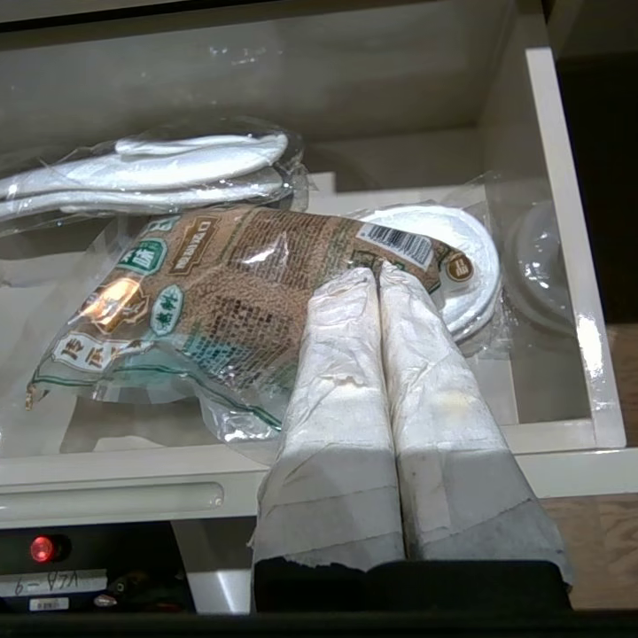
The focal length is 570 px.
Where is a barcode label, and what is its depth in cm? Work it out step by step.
Pixel: (408, 245)
Endpoints: (364, 224), (431, 256)
Size in the image = sqrt((431 - 364)^2 + (256 - 224)^2) = 74 px
Actual size ≈ 4.9 cm
Depth = focal length * actual size / size in the image = 570 * 4.9 / 74 = 37.7 cm
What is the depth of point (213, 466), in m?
0.279
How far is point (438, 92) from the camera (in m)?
0.442
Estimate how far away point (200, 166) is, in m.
0.412
